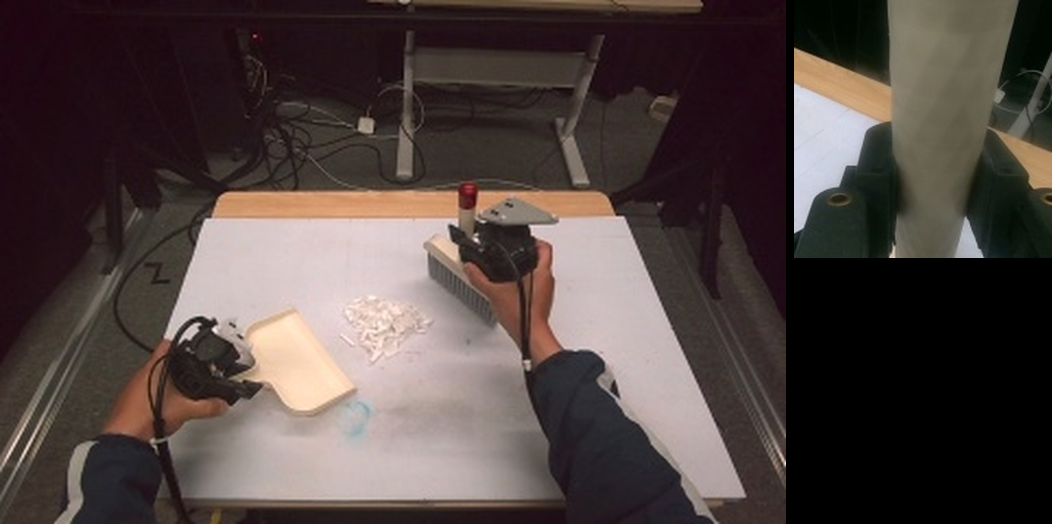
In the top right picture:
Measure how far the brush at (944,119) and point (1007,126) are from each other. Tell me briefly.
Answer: The distance is about 155.0 centimeters.
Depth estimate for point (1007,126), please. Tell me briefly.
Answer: About 157.0 centimeters from the camera.
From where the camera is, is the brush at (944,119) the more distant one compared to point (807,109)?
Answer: No
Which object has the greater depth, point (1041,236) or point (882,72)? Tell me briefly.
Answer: point (882,72)
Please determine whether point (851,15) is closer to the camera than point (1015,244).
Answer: No
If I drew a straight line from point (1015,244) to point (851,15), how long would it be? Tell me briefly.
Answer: Around 141.6 centimeters.
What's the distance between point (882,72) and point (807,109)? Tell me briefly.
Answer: That's roughly 118.2 centimeters.
